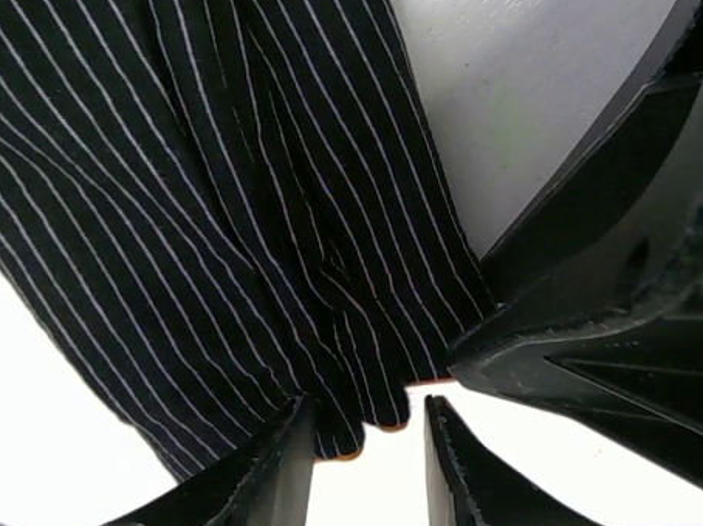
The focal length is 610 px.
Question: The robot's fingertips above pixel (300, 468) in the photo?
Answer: Yes

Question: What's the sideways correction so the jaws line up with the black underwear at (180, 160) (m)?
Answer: Left: 0.037 meters

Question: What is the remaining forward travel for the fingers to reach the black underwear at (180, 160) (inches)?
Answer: About 0.8 inches

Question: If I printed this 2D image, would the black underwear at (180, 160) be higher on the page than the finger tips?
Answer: Yes

